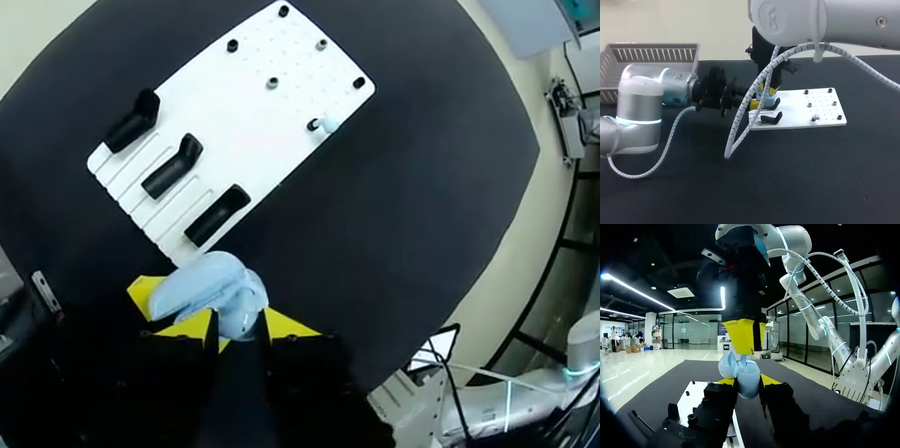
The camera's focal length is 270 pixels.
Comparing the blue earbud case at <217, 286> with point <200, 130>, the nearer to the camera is the blue earbud case at <217, 286>.
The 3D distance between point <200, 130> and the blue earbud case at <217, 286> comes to 0.191 metres.
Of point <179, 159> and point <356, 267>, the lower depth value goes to point <179, 159>.
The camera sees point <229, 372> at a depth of 0.282 metres.
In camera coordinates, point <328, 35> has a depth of 0.271 metres.
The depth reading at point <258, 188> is 0.264 metres.
